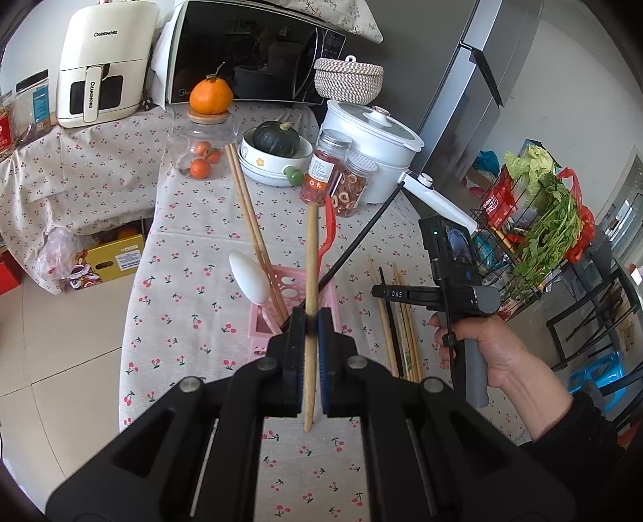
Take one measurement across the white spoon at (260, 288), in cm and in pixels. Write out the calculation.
Real size ≈ 2.1 cm
Edge pixels: (248, 298), (269, 282)
Size in pixels = √((269 − 248)² + (298 − 282)²) = 26 px
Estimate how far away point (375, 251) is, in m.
0.446
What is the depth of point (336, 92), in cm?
46.8
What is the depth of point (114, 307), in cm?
48.6
